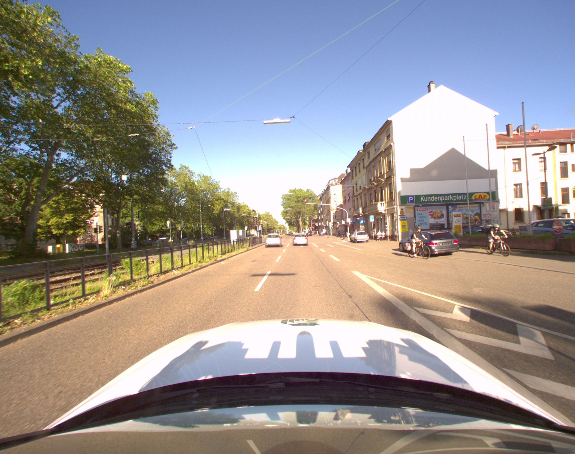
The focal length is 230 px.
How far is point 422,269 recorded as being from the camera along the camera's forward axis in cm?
889

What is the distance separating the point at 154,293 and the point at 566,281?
11414 millimetres

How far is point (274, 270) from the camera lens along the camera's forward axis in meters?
9.28

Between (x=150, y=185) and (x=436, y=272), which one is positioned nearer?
(x=436, y=272)

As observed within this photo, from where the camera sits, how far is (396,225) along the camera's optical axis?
2646 centimetres

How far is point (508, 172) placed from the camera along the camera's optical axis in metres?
30.6

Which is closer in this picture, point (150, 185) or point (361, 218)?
point (150, 185)

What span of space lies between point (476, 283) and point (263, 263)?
327 inches

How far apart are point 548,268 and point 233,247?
1630 centimetres

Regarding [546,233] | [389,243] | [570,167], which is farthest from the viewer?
[570,167]

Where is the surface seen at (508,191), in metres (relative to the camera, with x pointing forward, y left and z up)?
(30.52, -30.28, 4.83)

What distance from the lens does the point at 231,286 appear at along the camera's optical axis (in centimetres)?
677

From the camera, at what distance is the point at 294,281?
730 centimetres

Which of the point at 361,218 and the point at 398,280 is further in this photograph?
the point at 361,218

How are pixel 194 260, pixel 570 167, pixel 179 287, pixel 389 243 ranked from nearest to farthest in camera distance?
pixel 179 287 → pixel 194 260 → pixel 389 243 → pixel 570 167

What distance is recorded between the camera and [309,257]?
45.3ft

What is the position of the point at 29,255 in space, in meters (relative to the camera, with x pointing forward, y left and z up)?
(19.38, 20.57, -2.28)

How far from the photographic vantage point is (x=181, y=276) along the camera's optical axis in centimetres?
833

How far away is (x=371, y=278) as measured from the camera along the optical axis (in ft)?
24.2

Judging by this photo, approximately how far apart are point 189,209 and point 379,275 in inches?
2335

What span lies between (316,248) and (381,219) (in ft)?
47.5

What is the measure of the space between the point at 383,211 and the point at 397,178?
469cm

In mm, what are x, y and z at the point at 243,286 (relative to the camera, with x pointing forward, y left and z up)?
(6737, 1241, -1710)
